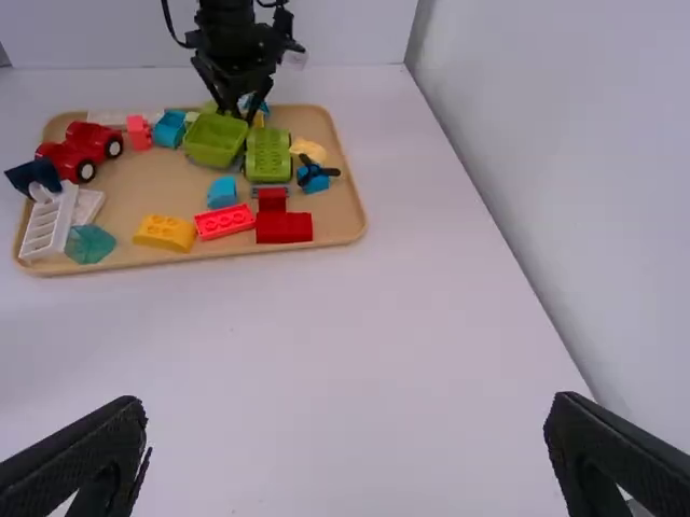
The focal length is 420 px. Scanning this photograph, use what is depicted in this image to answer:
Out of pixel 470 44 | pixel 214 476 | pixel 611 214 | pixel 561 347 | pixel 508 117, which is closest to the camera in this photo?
pixel 214 476

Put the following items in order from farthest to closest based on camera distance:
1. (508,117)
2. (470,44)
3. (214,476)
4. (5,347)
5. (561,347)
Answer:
(470,44) > (508,117) > (561,347) > (5,347) > (214,476)

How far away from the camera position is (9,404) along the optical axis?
356 millimetres

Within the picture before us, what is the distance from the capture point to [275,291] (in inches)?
17.92

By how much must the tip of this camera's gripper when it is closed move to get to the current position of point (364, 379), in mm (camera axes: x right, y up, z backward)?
(17, -78, -315)

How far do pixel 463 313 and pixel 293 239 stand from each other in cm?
20.8

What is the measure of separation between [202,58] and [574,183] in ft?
1.464

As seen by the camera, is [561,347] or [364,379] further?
[561,347]

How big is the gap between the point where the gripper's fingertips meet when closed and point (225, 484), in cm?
30.4

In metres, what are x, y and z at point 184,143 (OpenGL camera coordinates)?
(-0.197, 0.146, -0.513)

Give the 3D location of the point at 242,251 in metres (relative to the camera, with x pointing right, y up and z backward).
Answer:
(-0.116, 0.013, -0.470)

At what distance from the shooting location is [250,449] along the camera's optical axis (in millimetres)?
360

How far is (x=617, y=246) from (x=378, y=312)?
9.79 inches

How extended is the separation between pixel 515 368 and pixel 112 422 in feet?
1.409

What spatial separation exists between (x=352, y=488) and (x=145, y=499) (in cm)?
16.5

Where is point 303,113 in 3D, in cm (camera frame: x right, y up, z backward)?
(-6.5, 22.8, -64.1)

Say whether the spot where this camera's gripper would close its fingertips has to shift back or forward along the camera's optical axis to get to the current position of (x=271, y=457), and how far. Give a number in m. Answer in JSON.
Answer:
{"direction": "forward", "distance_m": 0.264}

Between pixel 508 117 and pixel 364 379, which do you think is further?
pixel 508 117

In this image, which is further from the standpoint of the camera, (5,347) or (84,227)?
(84,227)

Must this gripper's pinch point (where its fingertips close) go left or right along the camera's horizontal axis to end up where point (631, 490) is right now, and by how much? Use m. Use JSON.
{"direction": "right", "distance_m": 0.046}

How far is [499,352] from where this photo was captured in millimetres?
449

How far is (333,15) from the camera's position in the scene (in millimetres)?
675

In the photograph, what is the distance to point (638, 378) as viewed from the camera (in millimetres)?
409

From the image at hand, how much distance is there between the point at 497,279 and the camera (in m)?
0.508

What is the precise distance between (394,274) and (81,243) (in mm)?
336

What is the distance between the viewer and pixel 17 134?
0.542 metres

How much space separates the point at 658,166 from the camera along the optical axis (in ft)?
1.215
